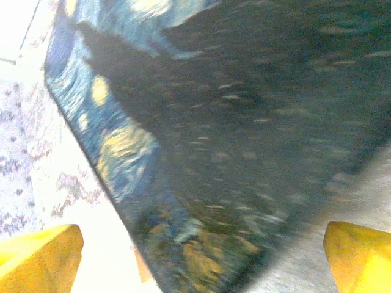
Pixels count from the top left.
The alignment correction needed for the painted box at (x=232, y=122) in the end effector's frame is 0.008 m to the right and 0.050 m up.
